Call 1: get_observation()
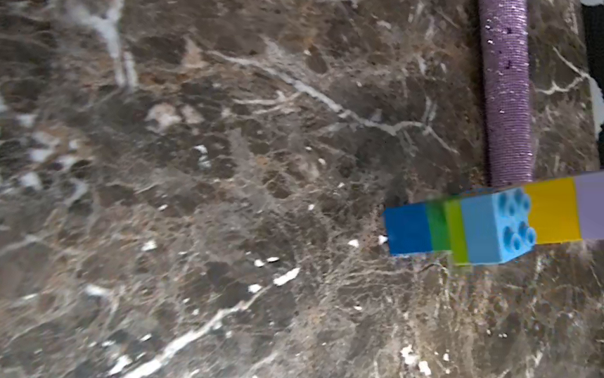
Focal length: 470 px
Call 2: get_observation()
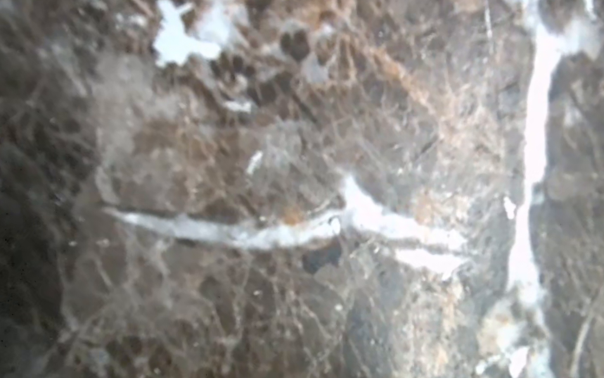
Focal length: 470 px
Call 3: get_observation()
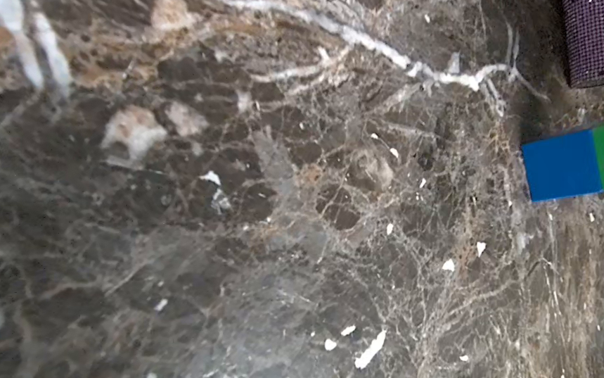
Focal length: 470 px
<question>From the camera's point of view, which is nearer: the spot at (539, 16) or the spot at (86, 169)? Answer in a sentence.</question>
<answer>Looking at the spot at (539, 16) and the spot at (86, 169), what sits nearer the lens is the spot at (86, 169).</answer>
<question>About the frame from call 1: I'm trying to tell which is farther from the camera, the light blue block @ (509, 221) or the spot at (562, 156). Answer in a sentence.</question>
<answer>Given the light blue block @ (509, 221) and the spot at (562, 156), the farther one from the lens is the spot at (562, 156).</answer>
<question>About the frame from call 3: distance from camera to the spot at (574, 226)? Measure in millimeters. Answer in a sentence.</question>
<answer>Measured from the camera, the spot at (574, 226) is 292 mm away.</answer>
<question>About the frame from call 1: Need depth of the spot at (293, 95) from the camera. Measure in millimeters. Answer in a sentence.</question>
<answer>Seen from the camera, the spot at (293, 95) lies at a depth of 300 mm.</answer>
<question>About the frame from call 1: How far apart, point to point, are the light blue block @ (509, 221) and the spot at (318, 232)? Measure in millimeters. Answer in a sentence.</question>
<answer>The 3D distance between the light blue block @ (509, 221) and the spot at (318, 232) comes to 119 mm.</answer>
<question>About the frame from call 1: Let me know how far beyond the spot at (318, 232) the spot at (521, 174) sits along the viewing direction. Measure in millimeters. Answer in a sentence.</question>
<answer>From the viewpoint, the spot at (521, 174) is farther than the spot at (318, 232) by approximately 110 mm.</answer>
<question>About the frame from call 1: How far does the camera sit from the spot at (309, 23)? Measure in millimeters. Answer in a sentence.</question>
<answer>Seen from the camera, the spot at (309, 23) lies at a depth of 317 mm.</answer>
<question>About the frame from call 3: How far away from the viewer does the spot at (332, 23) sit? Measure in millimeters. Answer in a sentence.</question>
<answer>The camera sees the spot at (332, 23) at a depth of 180 mm.</answer>
